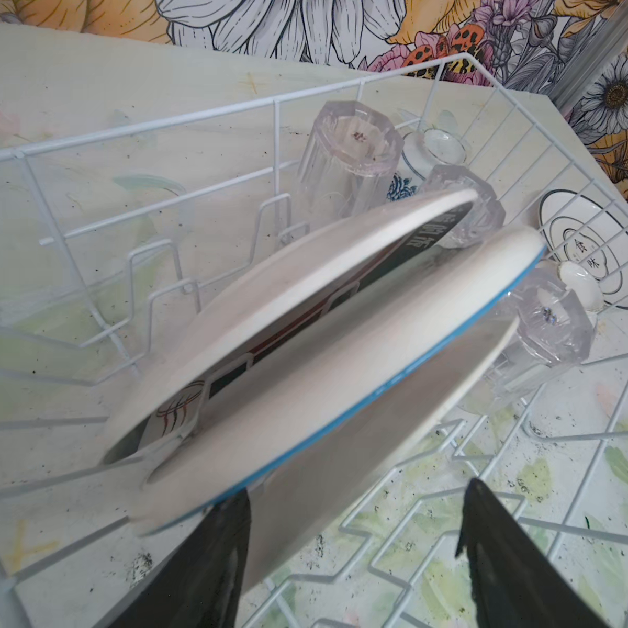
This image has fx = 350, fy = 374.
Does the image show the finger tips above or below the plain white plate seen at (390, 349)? below
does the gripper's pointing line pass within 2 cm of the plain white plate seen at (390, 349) no
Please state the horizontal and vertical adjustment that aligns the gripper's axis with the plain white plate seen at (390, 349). 0.3 in to the right; 1.5 in up
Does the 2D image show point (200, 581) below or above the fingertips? below
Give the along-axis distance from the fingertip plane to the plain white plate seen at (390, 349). 0.4 in
